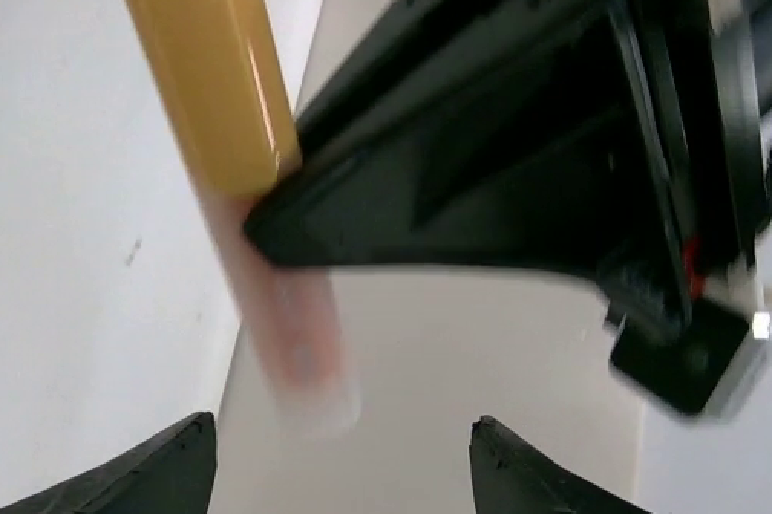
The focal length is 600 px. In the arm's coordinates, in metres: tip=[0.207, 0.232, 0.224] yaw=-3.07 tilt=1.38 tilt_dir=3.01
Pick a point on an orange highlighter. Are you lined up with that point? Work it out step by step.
Orange highlighter: at (206, 35)
Spot straight below the gripper: left of the image
Gap right in the image ≈ 0.036 m
Gap up in the image ≈ 0.077 m
Image right, in the arm's axes = (cos(yaw), sin(yaw)) = (cos(-3.07), sin(-3.07)) = (-0.997, -0.072)
Image up, in the arm's axes = (-sin(yaw), cos(yaw)) = (0.072, -0.997)
Move = gap right × image right + gap up × image up = 0.036 × (-0.997, -0.072) + 0.077 × (0.072, -0.997) = (-0.030, -0.079) m
Target = tip + move = (0.207, 0.232) + (-0.030, -0.079) = (0.177, 0.153) m
Length of the move = √((-0.030)² + (-0.079)²) = 0.085 m
Lined up (within 0.02 m)? 0.085 ≥ 0.02, so no
